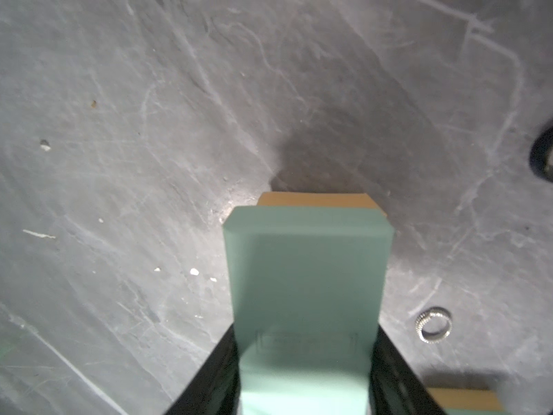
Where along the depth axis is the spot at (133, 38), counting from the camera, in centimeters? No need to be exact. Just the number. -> 10
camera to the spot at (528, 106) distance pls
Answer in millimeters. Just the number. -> 82
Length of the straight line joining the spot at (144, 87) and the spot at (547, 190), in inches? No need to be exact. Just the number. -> 7
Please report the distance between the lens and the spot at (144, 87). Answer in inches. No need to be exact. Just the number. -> 4
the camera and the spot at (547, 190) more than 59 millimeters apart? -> Yes.
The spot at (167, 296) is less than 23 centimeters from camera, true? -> Yes.
